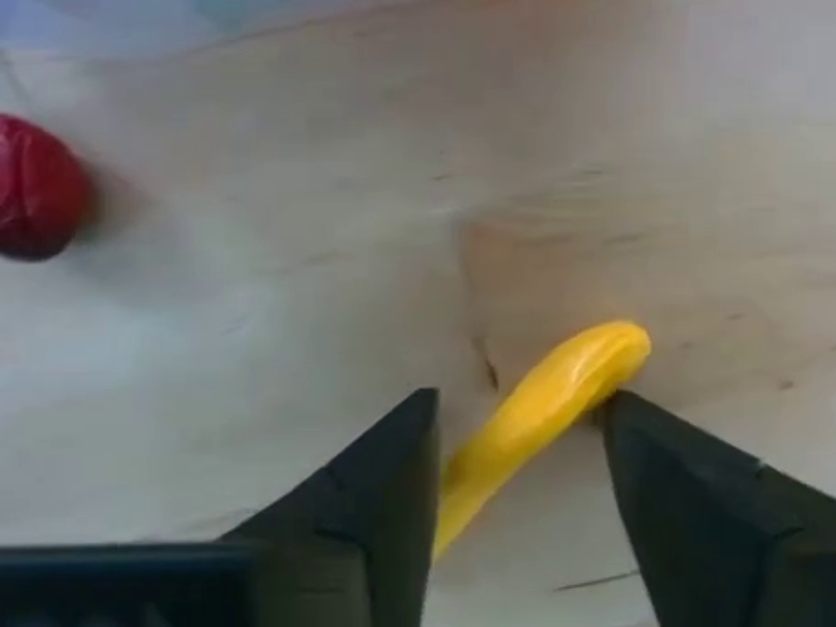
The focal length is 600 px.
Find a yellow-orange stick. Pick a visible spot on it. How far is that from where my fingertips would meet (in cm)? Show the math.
Where the fingertips would meet: at (540, 416), depth ≈ 10.9 cm
Yellow-orange stick: at (543, 411), depth ≈ 10.1 cm
Forward = object depth - fingertip depth = 10.1 - 10.9 = -0.8 cm
Right of the fingertips ≈ 0.0 cm
Down from the fingertips ≈ -0.2 cm
Straight-line distance = sqrt(forward^2 + right^2 + down^2) = sqrt((-0.8)^2 + 0.0^2 + (-0.2)^2) = 0.8 cm
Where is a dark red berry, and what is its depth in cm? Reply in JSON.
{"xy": [8, 184], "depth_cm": 9.2}
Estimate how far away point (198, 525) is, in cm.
12.1
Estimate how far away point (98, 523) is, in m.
0.123
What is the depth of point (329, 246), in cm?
10.6
